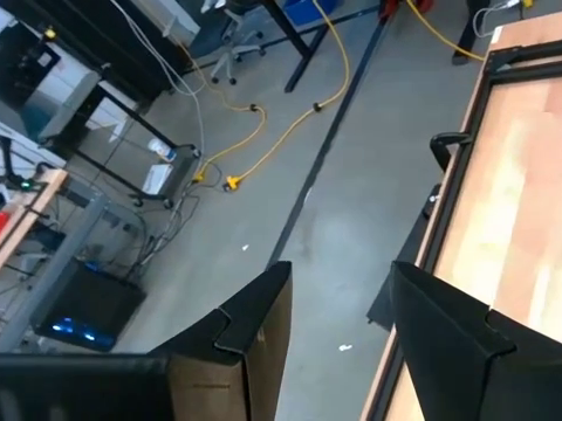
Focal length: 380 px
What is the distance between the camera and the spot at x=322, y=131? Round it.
263 cm

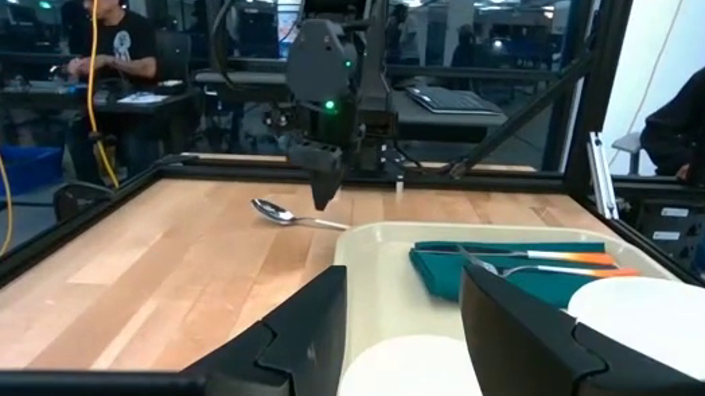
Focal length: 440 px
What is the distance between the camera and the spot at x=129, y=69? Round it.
215 cm

